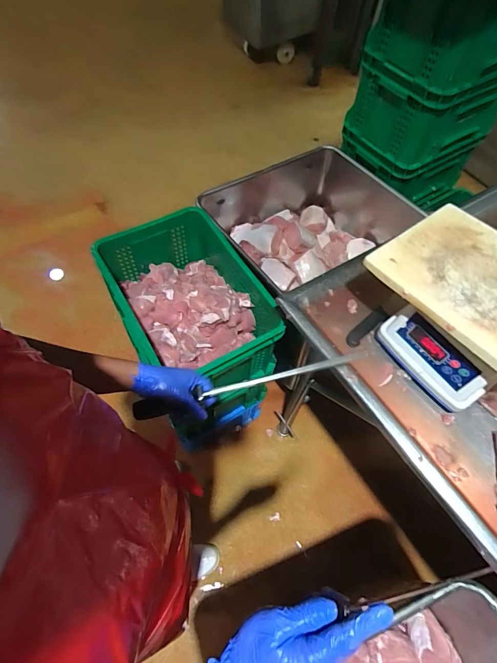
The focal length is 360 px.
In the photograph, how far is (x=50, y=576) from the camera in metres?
0.20

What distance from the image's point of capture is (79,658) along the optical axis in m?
0.20

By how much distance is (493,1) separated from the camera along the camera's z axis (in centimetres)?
95.5

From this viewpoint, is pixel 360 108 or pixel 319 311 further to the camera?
pixel 360 108

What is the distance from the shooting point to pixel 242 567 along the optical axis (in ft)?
4.24

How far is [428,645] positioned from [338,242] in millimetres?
1353

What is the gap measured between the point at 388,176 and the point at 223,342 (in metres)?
0.93

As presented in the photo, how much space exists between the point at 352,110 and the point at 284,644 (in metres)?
1.61

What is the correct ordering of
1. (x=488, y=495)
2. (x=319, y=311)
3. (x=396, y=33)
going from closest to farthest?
(x=488, y=495), (x=319, y=311), (x=396, y=33)

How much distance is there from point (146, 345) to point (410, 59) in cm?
118.5

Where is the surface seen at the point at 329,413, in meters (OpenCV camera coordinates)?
(0.337, 0.339, 1.505)

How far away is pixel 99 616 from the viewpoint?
220mm

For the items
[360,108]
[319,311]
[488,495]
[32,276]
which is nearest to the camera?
[488,495]

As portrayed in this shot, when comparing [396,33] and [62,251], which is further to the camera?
[62,251]

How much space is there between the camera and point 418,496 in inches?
56.89

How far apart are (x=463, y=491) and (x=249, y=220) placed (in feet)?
4.06

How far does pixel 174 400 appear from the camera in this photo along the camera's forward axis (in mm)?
592

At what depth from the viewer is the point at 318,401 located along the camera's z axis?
4.931 feet

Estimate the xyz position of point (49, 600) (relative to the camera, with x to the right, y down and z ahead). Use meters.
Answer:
(-0.105, 0.143, 0.192)

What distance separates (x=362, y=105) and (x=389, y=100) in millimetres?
139

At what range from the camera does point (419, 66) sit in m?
1.10

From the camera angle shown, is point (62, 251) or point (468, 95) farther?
point (62, 251)

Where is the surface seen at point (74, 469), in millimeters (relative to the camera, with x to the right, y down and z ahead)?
(-119, 94, 247)
